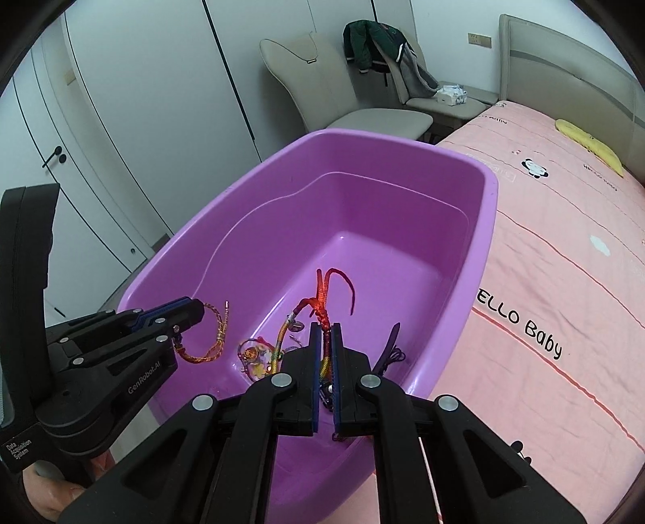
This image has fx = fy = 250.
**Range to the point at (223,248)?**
26.8 centimeters.

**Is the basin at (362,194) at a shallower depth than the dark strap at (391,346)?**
No.

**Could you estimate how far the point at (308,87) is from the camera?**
76.1 centimeters.

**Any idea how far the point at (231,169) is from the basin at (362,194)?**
83.4 centimeters.

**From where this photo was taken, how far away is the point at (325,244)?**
41.6 centimeters.

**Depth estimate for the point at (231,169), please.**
95.6 centimeters.

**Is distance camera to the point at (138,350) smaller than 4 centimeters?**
No.

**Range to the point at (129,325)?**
12.4 centimeters.

